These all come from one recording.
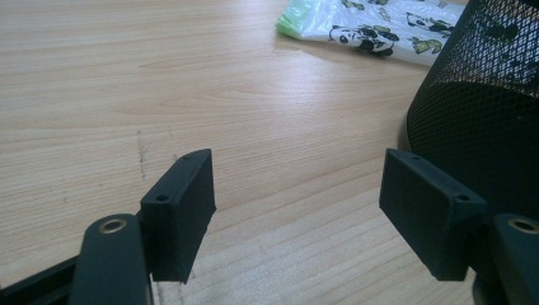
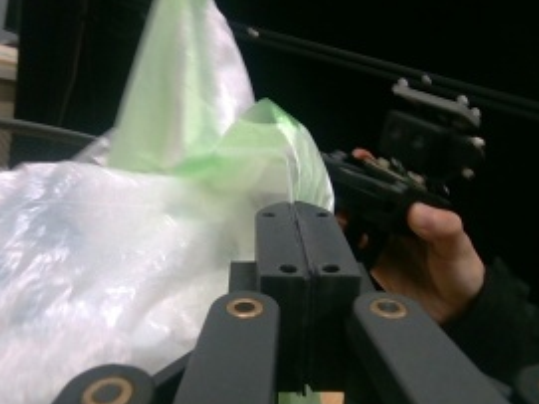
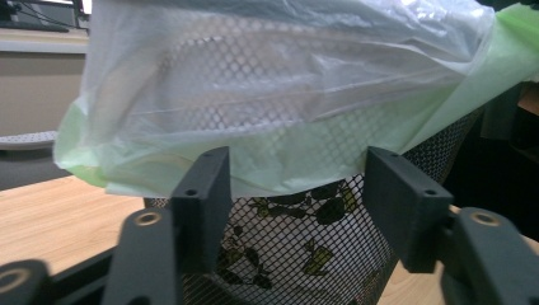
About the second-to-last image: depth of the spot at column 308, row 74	122.6 centimetres
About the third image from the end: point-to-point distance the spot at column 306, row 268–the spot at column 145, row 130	14.1 centimetres
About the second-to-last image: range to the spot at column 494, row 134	105.4 centimetres
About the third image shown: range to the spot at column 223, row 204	8.9 centimetres
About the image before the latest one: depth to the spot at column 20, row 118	140.6 centimetres
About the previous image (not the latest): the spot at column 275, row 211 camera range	12.3 centimetres
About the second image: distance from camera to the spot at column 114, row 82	147.8 centimetres
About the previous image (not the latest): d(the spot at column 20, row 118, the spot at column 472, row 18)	136.8 centimetres
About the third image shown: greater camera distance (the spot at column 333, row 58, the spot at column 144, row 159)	The spot at column 144, row 159
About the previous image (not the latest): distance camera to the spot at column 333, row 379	8.5 centimetres
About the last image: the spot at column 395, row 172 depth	8.4 centimetres
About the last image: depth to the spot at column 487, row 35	9.9 centimetres
